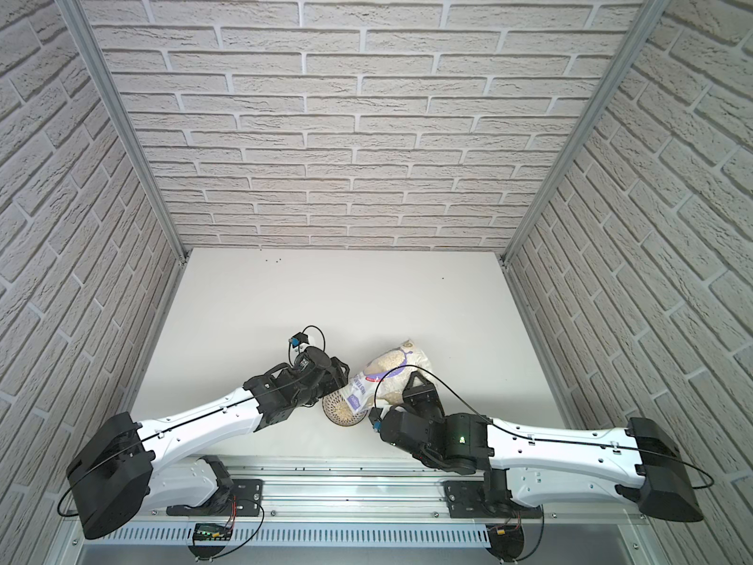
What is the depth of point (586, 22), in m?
0.736
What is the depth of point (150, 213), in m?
1.065
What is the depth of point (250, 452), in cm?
81.7
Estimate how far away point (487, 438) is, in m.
0.519
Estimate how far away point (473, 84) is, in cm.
83.2
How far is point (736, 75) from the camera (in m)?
0.563
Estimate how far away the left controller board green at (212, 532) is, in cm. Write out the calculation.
Actual size ≈ 8.7 cm
Edges: (193, 532), (232, 532)
Size in pixels = 232 − 193 = 39 px
Focal length ≈ 340 px
Depth = focal length × actual size ÷ size in pixels = 340 × 8.7 ÷ 39 = 75.8 cm
